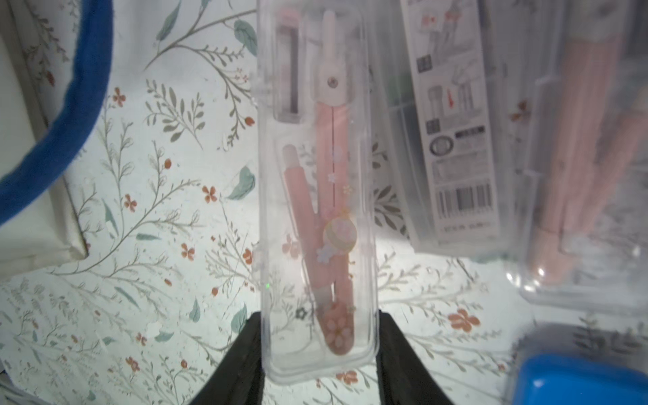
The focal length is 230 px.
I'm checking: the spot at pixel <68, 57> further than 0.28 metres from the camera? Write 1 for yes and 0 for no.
0
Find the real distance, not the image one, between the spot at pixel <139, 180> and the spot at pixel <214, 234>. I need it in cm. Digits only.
7.5
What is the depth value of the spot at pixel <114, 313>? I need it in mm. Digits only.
237
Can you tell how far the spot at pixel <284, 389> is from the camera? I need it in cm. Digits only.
18.6
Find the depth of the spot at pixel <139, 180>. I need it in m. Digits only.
0.178
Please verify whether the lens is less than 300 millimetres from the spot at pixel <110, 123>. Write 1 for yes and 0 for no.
1
